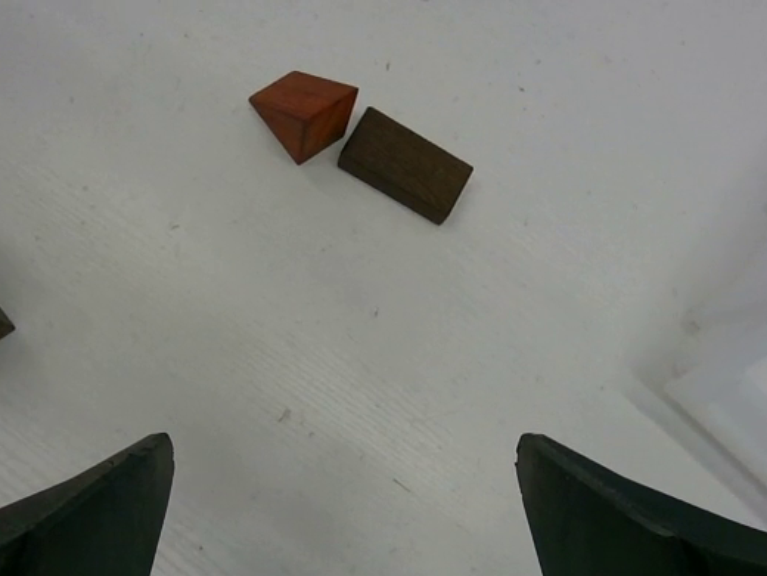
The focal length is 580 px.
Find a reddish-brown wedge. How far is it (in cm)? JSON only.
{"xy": [303, 114], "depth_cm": 24.6}
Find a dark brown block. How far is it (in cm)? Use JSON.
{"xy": [407, 163], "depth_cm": 27.5}
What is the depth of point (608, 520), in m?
0.098
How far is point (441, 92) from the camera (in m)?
0.296
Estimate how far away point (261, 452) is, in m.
0.259
